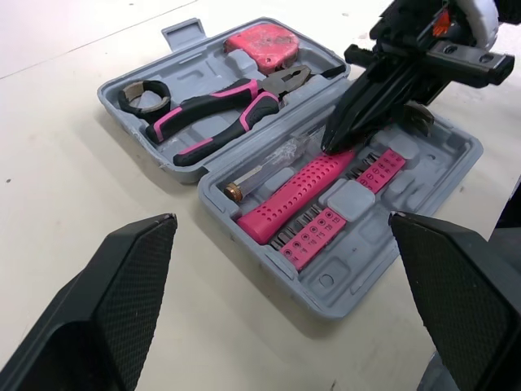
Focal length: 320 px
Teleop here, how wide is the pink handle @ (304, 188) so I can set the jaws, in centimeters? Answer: Just about 1.9 centimeters.
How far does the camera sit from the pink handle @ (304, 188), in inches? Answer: Looks like 8.1 inches.
